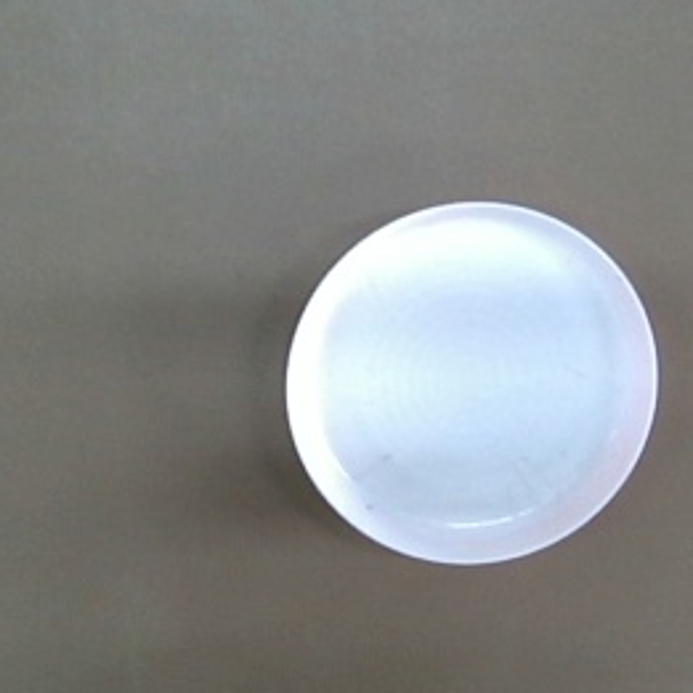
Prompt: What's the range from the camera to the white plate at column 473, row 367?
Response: 52.6 cm.

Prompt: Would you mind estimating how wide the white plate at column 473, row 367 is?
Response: 18.5 cm.

